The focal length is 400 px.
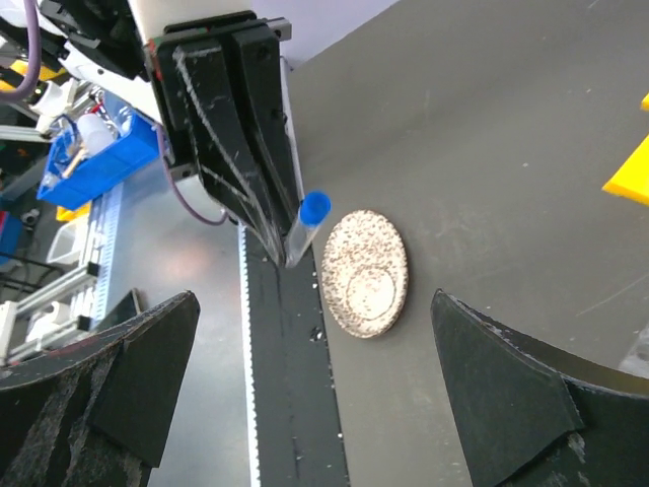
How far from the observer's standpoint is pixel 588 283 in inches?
14.56

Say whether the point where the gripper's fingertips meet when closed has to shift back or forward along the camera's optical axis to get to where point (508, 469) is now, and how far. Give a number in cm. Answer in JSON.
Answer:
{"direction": "back", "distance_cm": 6.1}

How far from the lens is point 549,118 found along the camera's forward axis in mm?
450

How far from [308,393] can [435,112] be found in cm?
40.1

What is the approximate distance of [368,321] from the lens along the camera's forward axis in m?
0.468

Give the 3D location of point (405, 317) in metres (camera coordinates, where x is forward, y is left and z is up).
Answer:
(0.453, -0.092, -0.080)

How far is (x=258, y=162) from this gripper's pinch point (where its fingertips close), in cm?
10.8

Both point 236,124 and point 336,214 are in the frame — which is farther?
point 336,214

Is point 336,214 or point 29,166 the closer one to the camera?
point 336,214

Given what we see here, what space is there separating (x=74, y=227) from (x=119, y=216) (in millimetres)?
1685

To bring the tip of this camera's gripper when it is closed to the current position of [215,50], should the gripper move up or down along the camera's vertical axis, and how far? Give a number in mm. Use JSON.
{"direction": "up", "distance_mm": 115}

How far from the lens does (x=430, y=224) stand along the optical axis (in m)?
0.479

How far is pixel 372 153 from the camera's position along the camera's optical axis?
1.866ft

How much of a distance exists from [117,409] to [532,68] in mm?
562

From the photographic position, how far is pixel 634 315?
34.3cm

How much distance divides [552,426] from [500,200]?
0.413 meters

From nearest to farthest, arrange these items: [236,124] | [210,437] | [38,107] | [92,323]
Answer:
[236,124]
[210,437]
[92,323]
[38,107]

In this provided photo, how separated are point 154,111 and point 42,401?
49.8 cm

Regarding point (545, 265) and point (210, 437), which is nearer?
point (545, 265)

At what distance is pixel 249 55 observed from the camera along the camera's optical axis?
0.200m

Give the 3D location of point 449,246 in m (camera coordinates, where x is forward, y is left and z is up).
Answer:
(0.456, -0.144, 0.001)

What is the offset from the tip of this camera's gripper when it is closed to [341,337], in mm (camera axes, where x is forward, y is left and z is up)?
(335, -24, -90)

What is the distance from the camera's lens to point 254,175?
222 millimetres

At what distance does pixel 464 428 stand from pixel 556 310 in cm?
31.6

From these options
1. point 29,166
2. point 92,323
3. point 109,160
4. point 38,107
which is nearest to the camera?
point 92,323

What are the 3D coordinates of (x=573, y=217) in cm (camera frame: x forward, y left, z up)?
(39.8, -25.2, 3.0)

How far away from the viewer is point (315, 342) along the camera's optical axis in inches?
19.60
